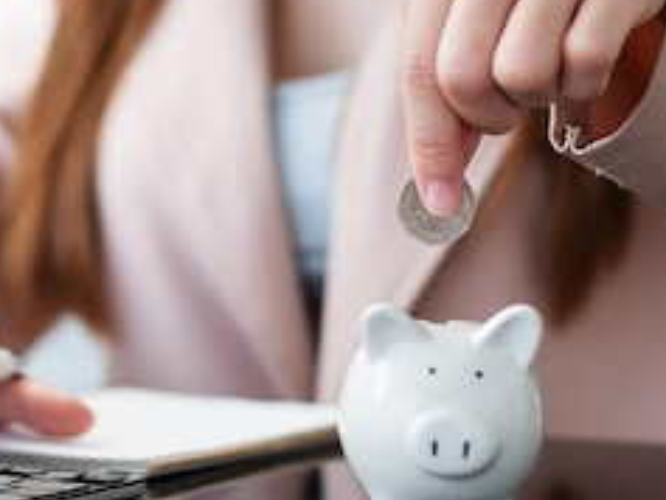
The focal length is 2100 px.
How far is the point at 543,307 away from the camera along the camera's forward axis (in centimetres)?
136

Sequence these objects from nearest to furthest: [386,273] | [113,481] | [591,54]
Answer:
1. [591,54]
2. [113,481]
3. [386,273]

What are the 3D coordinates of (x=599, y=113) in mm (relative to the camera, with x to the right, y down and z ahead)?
(105, -54, 831)

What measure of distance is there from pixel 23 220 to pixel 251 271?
0.54 feet

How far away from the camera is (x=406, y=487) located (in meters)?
0.76

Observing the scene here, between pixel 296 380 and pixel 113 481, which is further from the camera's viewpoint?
pixel 296 380

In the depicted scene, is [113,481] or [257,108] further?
[257,108]

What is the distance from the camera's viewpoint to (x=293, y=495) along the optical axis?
919 mm

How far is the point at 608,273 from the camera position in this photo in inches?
54.0

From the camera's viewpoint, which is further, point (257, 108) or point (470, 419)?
point (257, 108)

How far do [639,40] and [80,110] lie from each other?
0.71 meters

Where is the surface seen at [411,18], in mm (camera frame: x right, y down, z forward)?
(27, -80, 724)

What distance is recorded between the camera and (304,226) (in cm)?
143

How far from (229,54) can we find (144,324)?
0.20 metres

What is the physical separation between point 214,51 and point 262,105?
0.17 feet

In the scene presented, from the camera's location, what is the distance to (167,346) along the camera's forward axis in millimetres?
1455

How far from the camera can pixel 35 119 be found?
4.86 feet

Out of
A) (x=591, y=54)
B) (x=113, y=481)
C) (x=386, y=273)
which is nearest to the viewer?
(x=591, y=54)

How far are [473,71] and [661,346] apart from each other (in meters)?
0.73

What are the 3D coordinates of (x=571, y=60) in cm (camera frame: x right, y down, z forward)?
(8, -6, 70)

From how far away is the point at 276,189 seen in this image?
1399mm

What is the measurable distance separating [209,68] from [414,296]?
0.74 ft

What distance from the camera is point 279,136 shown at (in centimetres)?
144
